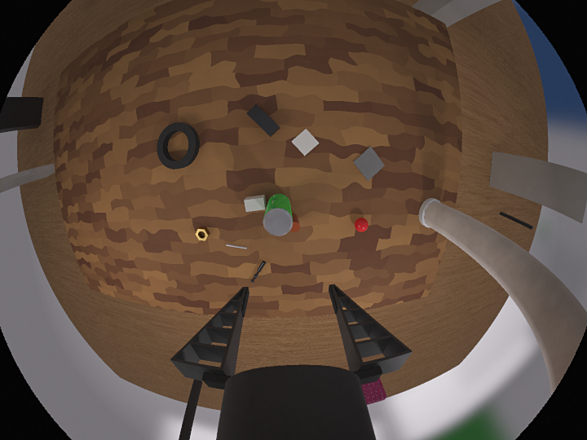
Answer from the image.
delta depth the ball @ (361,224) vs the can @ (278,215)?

roughly 124 mm

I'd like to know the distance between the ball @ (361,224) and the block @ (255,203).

roughly 259 mm

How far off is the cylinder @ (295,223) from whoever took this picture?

roughly 416 mm

